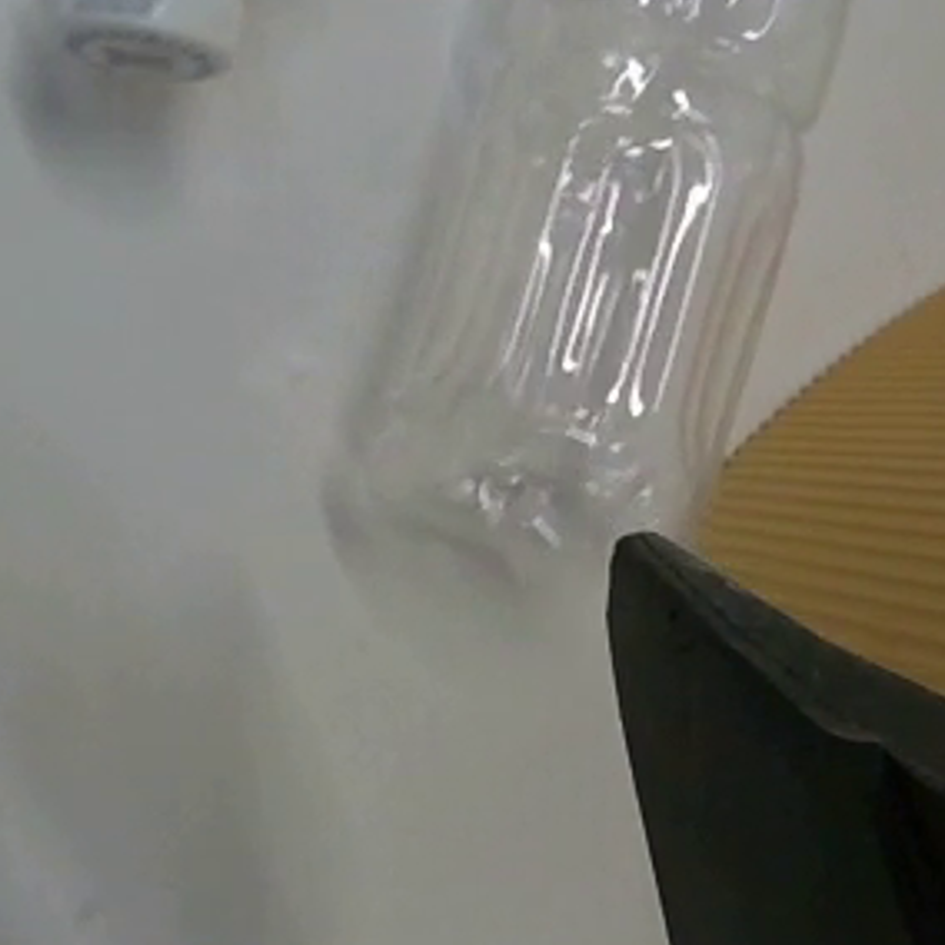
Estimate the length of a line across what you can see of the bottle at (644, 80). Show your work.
True size ≈ 6.6 cm
Opposite edges: (503, 35), (804, 132)
Apparent size = √((804 − 503)² + (132 − 35)²) = 316 px
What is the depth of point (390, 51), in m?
0.266
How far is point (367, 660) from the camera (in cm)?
27.1
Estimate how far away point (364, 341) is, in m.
0.267
